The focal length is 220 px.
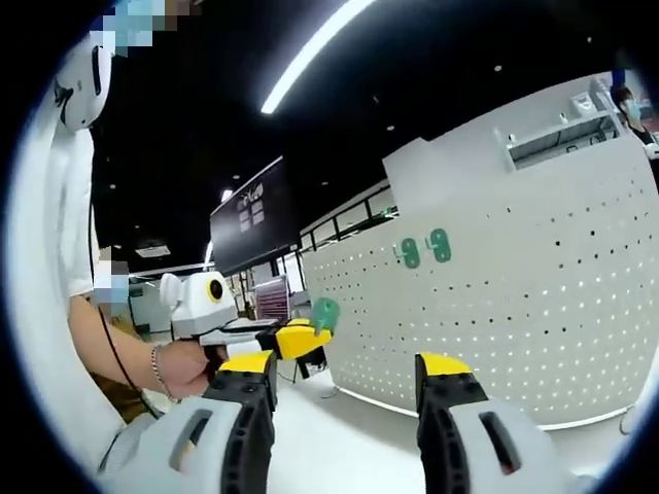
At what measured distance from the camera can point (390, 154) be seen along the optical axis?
9.912ft

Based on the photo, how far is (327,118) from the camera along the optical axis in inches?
90.32

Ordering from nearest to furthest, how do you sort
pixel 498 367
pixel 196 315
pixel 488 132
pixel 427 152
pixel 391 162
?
pixel 196 315
pixel 498 367
pixel 488 132
pixel 427 152
pixel 391 162

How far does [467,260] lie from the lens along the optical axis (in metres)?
0.244

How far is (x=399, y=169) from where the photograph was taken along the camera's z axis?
9.643 feet

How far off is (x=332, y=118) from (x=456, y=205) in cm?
261.1

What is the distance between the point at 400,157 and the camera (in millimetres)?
2912

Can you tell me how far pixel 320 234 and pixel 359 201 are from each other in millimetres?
1395

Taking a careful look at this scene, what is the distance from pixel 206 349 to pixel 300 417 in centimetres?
35.7

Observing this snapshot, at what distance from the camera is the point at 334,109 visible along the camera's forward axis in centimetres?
215.6

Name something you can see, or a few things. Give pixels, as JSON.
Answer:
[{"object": "plate", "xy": [535, 309]}, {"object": "green hook", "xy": [325, 312]}, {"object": "bracelet", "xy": [154, 362]}]

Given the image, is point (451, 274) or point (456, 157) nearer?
point (451, 274)

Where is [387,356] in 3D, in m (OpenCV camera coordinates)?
(0.084, 0.192, 0.367)

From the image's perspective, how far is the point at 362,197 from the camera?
424.0 cm

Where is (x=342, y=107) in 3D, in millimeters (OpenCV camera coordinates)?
(1, -1704, 2141)

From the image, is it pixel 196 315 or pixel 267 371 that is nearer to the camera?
pixel 267 371

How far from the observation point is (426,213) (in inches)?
11.09

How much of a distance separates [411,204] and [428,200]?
10.44 inches
